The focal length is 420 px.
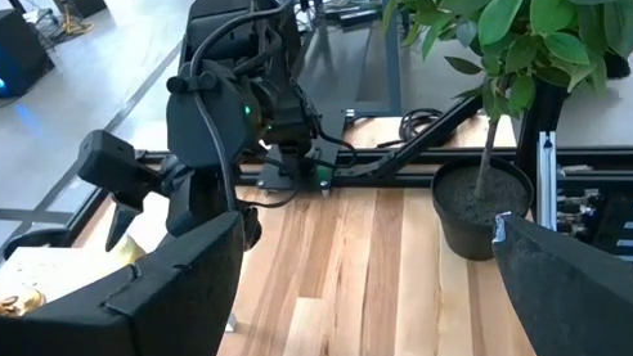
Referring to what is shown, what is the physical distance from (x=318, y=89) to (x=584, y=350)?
2190mm

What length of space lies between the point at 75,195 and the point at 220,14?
219.3 centimetres

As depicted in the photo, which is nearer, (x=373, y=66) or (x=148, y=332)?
(x=148, y=332)

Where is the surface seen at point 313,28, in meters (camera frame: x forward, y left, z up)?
(2.644, 0.018, 0.955)

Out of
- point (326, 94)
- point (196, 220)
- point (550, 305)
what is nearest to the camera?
point (550, 305)

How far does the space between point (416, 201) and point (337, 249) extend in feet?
0.485

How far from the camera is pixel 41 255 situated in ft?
1.604

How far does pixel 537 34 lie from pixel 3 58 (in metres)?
3.733

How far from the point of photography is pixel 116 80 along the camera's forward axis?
306.1 cm

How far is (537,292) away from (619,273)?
0.77 inches

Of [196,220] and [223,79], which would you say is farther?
[196,220]

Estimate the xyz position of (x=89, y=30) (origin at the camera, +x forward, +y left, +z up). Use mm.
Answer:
(3847, 2079, 1359)

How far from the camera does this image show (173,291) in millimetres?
71

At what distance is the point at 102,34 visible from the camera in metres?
3.742

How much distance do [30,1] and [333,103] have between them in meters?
3.420

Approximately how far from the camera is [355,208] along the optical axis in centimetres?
66.1

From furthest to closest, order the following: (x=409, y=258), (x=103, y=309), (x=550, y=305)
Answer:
1. (x=409, y=258)
2. (x=550, y=305)
3. (x=103, y=309)

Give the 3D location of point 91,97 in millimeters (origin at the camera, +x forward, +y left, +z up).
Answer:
(2953, 1568, 569)

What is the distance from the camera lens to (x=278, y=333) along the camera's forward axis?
0.534m

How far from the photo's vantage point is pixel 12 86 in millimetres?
3107

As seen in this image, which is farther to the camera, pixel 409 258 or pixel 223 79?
pixel 409 258

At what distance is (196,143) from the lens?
305 mm

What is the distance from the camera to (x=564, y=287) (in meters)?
0.079
